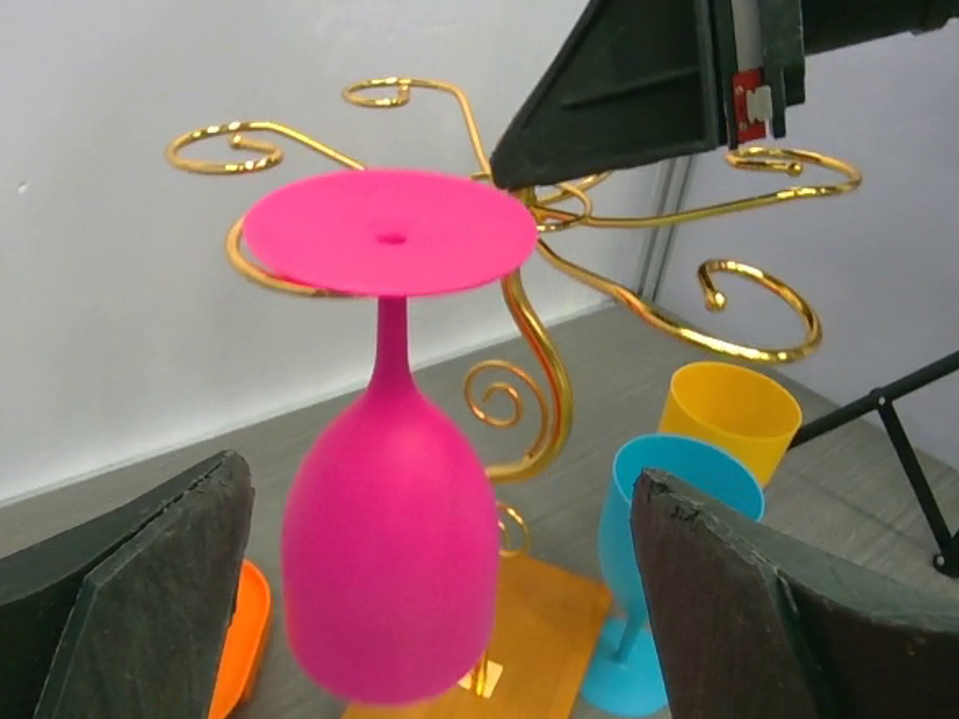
[INFO] range to the cup at (729, 408) from gripper tips: 398 mm
